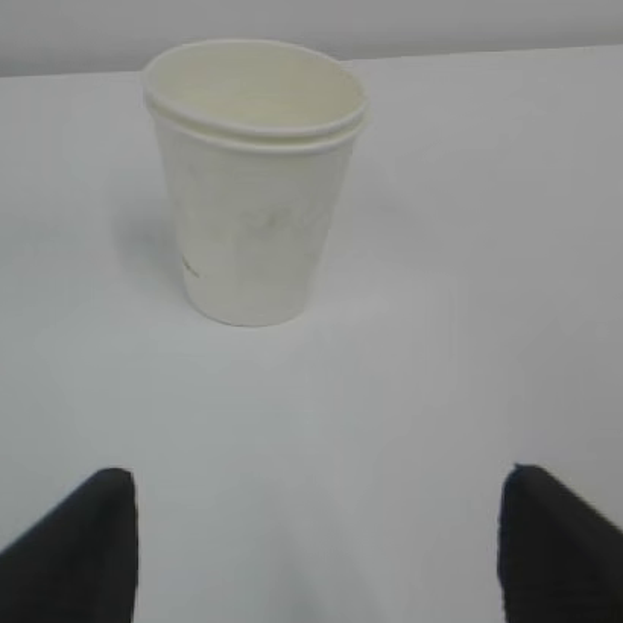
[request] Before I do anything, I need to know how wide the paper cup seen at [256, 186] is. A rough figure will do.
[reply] 64mm.
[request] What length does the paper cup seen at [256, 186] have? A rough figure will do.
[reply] 105mm.
